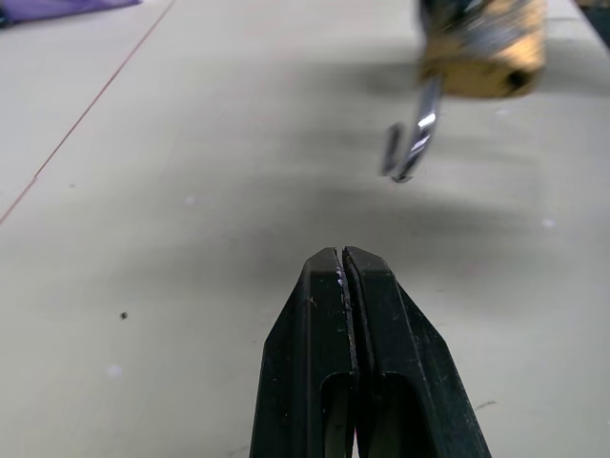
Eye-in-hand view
Checking: how far is the spot at <309, 187> from my camera right now? Reply in plain English. -> Relative to the camera, the spot at <309, 187> sits at a depth of 20.3 cm.
In terms of distance to the camera, which is greater: the spot at <118, 95> or the spot at <494, 400>? Reply in plain English. -> Of the spot at <118, 95> and the spot at <494, 400>, the one farther from the camera is the spot at <118, 95>.
From the spot at <214, 179>, how far is the spot at <586, 40>? Reply in plain English. -> The spot at <214, 179> and the spot at <586, 40> are 31.3 cm apart.
So how far is the spot at <494, 400> from the spot at <118, 95>? Reply in plain English. -> The real-world distance between the spot at <494, 400> and the spot at <118, 95> is approximately 30.0 cm.
how far is it the spot at <309, 187> to the spot at <56, 178>
Reply in plain English. -> The distance separating the spot at <309, 187> and the spot at <56, 178> is roughly 15.5 cm.
Let me know the depth of the spot at <214, 179>. Reply in plain English. -> The spot at <214, 179> appears at a camera distance of 21.2 cm.
Out of the spot at <319, 305> and the spot at <56, 178>, which one is the farther away? Reply in plain English. -> Of the spot at <319, 305> and the spot at <56, 178>, the more distant from the viewpoint is the spot at <56, 178>.
